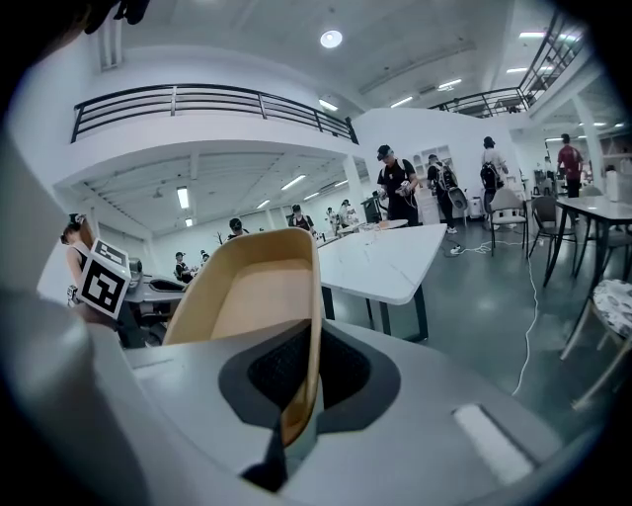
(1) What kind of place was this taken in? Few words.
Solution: large indoor workspace with a balcony
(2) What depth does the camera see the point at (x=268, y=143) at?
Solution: 2.06 m.
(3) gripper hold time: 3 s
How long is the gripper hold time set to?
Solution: 3 seconds
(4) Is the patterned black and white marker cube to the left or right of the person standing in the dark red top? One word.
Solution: Left
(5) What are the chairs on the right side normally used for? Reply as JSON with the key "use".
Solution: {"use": "sitting"}
